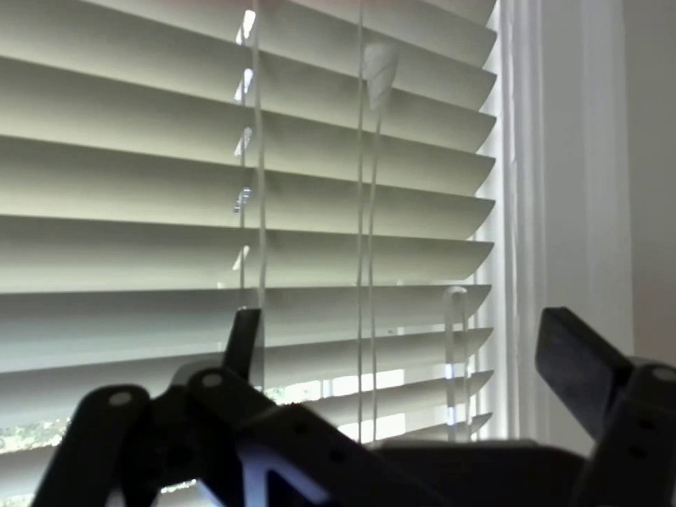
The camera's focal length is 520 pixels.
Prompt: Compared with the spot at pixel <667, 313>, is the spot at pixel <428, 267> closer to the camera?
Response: yes

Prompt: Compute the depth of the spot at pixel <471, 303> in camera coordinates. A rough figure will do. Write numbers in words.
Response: twenty-six centimetres

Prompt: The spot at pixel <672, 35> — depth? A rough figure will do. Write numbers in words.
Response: thirty-six centimetres

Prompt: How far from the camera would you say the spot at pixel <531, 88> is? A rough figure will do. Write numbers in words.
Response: twenty-six centimetres

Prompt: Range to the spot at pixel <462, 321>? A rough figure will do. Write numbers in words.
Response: twenty-five centimetres

